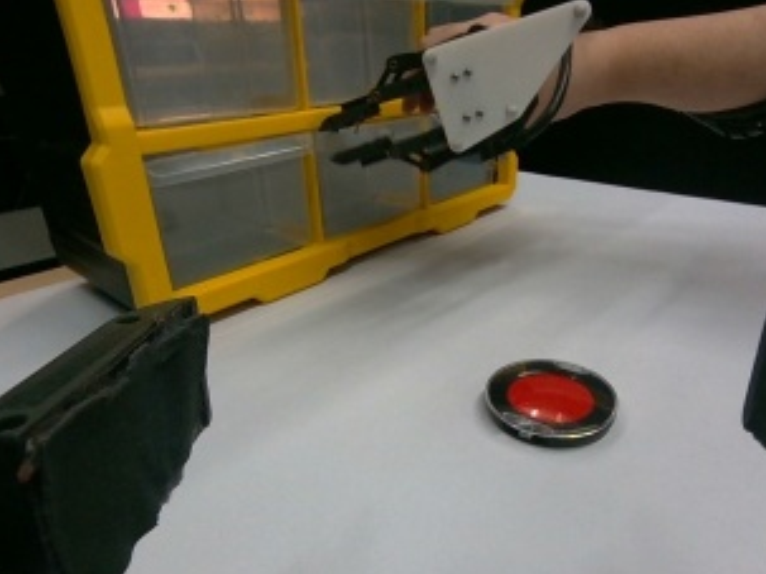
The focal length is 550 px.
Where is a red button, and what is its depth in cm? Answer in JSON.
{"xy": [549, 398], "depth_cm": 25.7}
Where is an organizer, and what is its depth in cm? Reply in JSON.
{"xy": [213, 77], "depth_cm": 32.0}
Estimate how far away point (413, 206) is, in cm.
48.1
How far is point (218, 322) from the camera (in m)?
0.353
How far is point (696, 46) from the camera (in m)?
0.338
